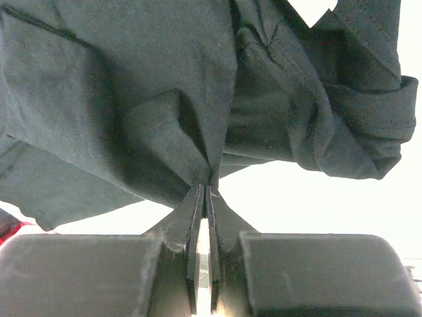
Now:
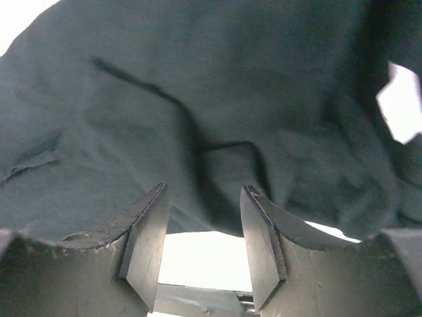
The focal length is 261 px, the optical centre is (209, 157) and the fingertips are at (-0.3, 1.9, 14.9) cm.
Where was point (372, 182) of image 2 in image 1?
[308, 96]
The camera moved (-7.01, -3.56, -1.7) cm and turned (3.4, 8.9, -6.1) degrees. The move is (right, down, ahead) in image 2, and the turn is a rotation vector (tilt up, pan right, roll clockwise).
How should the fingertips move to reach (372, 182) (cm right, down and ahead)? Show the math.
Same point in image 1: (308, 96)
Lens distortion: small
With the camera's turn undone = (308, 96) rotated by (-3.4, -8.9, 6.1) degrees = (268, 123)
Shift in x = 268 - 372 = -104 px
Pixels from centre = 268 - 209 = 59 px
Depth = (focal length * move right - pixels from centre * move ahead) / shift = (261 * (-7.01) - 59 * (-1.7)) / (-104) = (-1829.61 - (-100.3)) / (-104) = -1729.31 / (-104) = 16.6 cm
Right of the camera = (x - centre x) * depth / focal length = (372 - 209) * 16.6 / 261 = 10.4 cm
Down from the camera = (y - centre y) * depth / focal length = (182 - 157) * 16.6 / 261 = 1.6 cm
Offset = (right, down, depth) - fingertips = (10.4, 1.6, 16.6) - (-0.3, 1.9, 14.9) = (10.7, -0.3, 1.7) cm
Between the fingers? no
